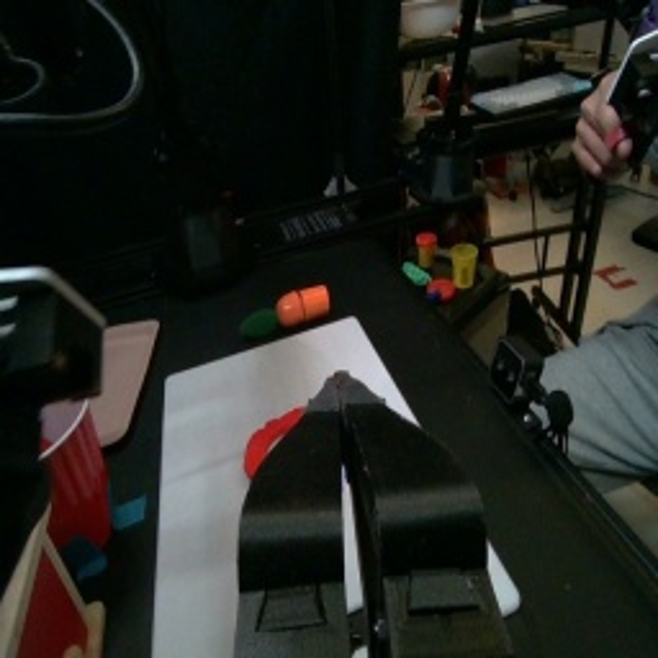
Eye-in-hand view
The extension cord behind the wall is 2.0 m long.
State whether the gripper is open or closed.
Closed.
At what distance from the camera does the spot @ column 222, row 502 appear, in centimetres?
Looks like 37.7 centimetres.
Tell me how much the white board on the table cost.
Can't tell from the photo.
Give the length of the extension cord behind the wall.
2.0 m
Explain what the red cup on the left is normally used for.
It is normally used for holding drinks.
